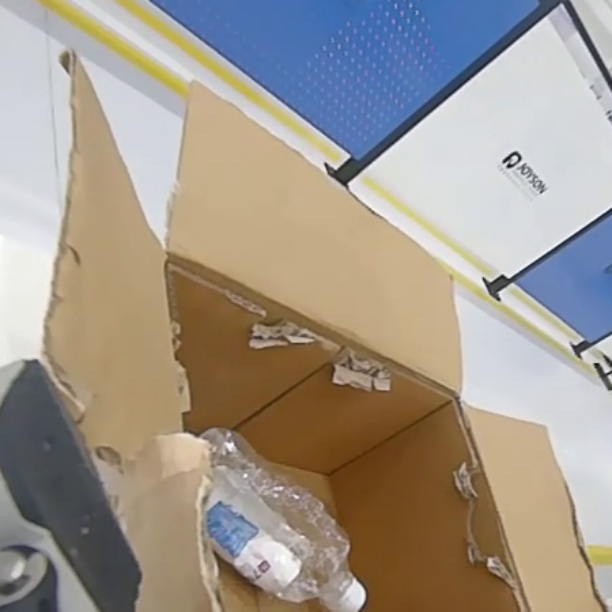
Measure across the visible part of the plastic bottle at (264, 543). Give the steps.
Physical size ≈ 7.3 cm
Opposite edges: (241, 573), (306, 491)
Size in the image = √((306 - 241)² + (573 - 491)²) = 105 px
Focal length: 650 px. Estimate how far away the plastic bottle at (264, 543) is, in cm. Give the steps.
Distance = focal length · physical size / size in the image = 650 · 7.3 / 105 = 45.2 cm
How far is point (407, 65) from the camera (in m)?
2.455
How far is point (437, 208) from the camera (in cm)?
323.1
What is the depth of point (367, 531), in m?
0.576
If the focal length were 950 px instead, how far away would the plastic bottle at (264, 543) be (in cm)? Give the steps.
Distance = focal length · physical size / size in the image = 950 · 7.3 / 105 = 66.0 cm
